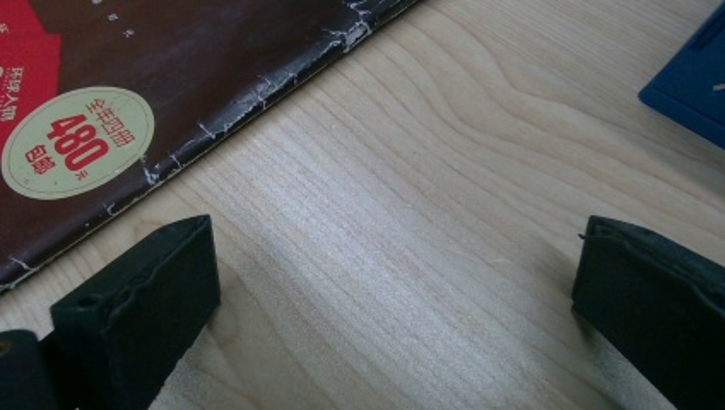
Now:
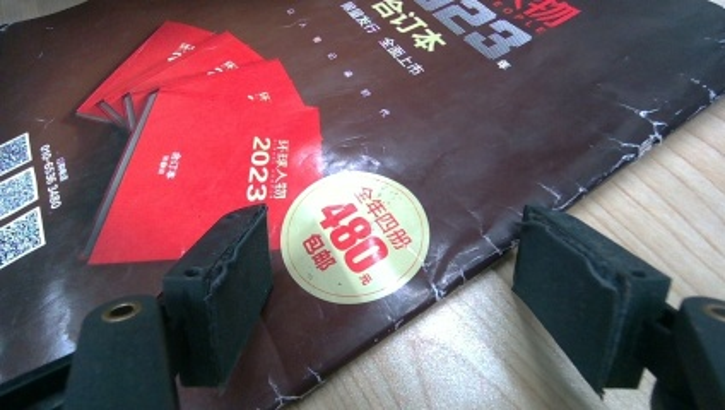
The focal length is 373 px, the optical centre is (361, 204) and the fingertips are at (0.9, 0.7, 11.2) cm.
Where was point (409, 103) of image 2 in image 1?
[154, 22]
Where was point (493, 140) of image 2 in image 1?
[227, 45]
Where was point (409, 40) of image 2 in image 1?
out of view
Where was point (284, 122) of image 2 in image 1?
[21, 50]
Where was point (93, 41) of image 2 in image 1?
out of view
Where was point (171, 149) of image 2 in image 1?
out of view
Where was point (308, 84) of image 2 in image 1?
[53, 13]
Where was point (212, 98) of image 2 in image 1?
out of view
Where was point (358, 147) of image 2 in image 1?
[97, 66]
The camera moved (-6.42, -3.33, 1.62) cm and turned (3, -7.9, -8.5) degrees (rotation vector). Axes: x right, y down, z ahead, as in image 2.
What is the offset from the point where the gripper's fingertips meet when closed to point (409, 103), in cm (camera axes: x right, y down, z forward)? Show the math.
Match in image 1: (154, 22)
Lens distortion: small
With the camera's turn undone = (154, 22) rotated by (-3, 7.9, 8.5) degrees = (245, 33)
Disparity in x = 245 − 409 = -164 px
Pixels from centre = 245 − 361 = -116 px
Depth = (focal length × move right − pixels from centre × move ahead) ÷ disparity = (373 × (-6.42) − (-116) × 1.62) ÷ (-164) = (-2394.66 − (-187.92)) ÷ (-164) = -2206.74 ÷ (-164) = 13.5 cm
Right of the camera = (x − centre x) × depth ÷ focal length = (409 − 361) × 13.5 ÷ 373 = 1.7 cm
Down from the camera = (y − centre y) × depth ÷ focal length = (103 − 204) × 13.5 ÷ 373 = -3.7 cm
Offset = (right, down, depth) − fingertips = (1.7, -3.7, 13.5) − (0.9, 0.7, 11.2) = (0.8, -4.4, 2.3) cm
If I closed now, would that point be between the fingertips? no
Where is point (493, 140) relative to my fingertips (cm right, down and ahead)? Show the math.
Match in image 1: (227, 45)
Lens distortion: small
With the camera's turn undone = (227, 45) rotated by (-3, 7.9, 8.5) degrees = (306, 59)
Disparity in x = 306 − 493 = -187 px
Pixels from centre = 306 − 361 = -55 px
Depth = (focal length × move right − pixels from centre × move ahead) ÷ disparity = (373 × (-6.42) − (-55) × 1.62) ÷ (-187) = (-2394.66 − (-89.1)) ÷ (-187) = -2305.56 ÷ (-187) = 12.3 cm
Right of the camera = (x − centre x) × depth ÷ focal length = (493 − 361) × 12.3 ÷ 373 = 4.4 cm
Down from the camera = (y − centre y) × depth ÷ focal length = (140 − 204) × 12.3 ÷ 373 = -2.1 cm
Offset = (right, down, depth) − fingertips = (4.4, -2.1, 12.3) − (0.9, 0.7, 11.2) = (3.5, -2.8, 1.1) cm
If I closed now, would that point be between the fingertips? no
